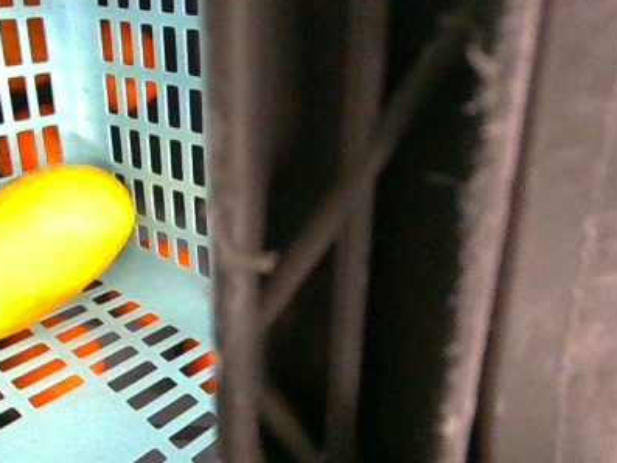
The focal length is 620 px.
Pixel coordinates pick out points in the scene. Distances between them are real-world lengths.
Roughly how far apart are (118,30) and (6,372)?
6.51 inches

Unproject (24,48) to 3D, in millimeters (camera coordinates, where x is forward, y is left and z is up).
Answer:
(297, 136, 87)

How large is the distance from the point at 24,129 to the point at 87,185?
0.047m

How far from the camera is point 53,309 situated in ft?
0.992

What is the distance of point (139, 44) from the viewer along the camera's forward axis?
294mm

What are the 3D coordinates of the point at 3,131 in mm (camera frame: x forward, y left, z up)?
(300, 147, 48)

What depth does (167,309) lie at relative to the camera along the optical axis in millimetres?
317

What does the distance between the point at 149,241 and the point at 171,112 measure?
0.238ft

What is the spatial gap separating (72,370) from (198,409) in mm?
69

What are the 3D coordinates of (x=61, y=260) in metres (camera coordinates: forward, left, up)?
(0.286, 0.113, -0.013)

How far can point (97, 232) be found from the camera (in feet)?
0.970

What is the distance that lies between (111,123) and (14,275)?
0.091 meters

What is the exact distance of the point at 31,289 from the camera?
0.922ft

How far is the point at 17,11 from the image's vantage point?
0.948 ft

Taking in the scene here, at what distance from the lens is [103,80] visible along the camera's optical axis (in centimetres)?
31.2

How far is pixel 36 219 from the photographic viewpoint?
10.97 inches

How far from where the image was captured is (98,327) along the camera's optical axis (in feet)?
1.004

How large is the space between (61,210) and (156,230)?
0.171 ft
